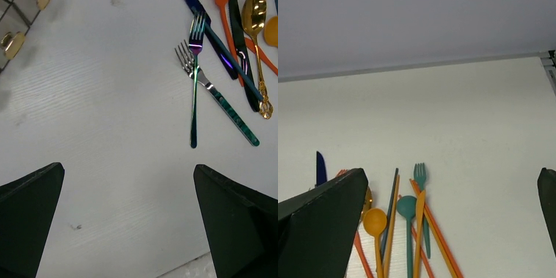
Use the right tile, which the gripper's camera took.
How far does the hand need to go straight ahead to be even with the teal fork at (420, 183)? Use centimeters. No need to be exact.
Along where the gripper points, the separation between its tips and the teal fork at (420, 183) is 19 cm.
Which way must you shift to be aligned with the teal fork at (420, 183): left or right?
To reach the teal fork at (420, 183), the hand has to go left.
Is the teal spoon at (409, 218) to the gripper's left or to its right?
To center on the teal spoon at (409, 218), the arm must translate left.
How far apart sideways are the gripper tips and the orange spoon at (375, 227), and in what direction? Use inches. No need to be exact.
Centering the tool tip on the orange spoon at (375, 227) calls for a sideways translation of 5 in left.
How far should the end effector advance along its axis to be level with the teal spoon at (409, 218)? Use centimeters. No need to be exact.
The approach-axis offset between the TCP and the teal spoon at (409, 218) is 13 cm.
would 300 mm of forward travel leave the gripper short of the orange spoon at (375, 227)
No
